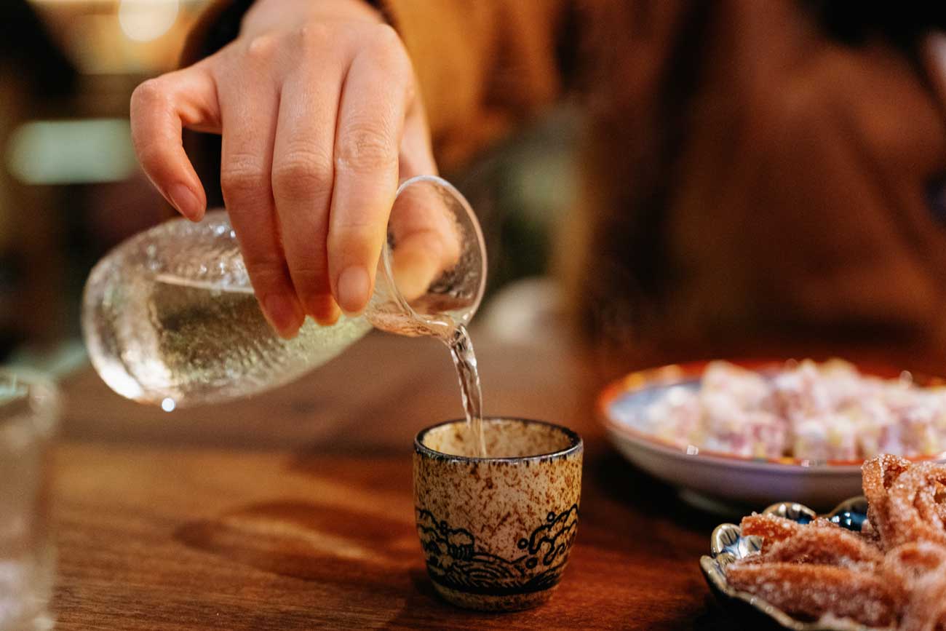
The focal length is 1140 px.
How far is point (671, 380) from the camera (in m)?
0.52
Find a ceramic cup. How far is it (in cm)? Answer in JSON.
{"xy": [497, 511], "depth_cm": 33.9}
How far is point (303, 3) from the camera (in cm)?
42.1
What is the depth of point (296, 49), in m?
0.37
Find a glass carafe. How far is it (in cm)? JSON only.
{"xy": [221, 327], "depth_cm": 42.5}
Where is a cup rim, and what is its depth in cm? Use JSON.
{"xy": [532, 458], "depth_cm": 34.1}
